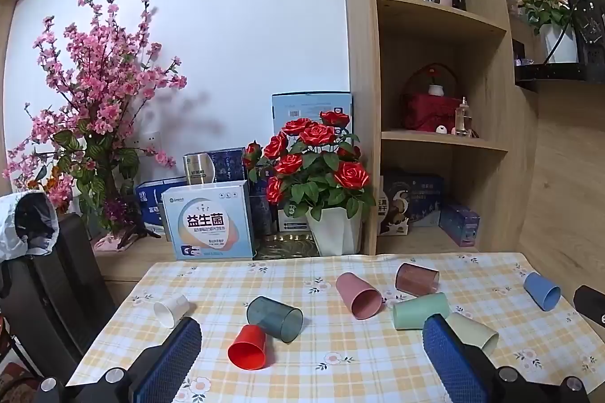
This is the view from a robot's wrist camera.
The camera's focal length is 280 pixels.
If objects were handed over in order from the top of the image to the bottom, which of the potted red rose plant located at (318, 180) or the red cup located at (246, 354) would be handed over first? The potted red rose plant
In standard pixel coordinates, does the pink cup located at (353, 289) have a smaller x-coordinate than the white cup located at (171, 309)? No
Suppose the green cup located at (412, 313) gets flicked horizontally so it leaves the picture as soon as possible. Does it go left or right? Right
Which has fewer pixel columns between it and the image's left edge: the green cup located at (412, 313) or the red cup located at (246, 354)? The red cup
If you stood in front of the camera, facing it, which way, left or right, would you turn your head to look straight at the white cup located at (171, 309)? Right
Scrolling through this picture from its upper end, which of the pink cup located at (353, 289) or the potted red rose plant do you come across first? The potted red rose plant
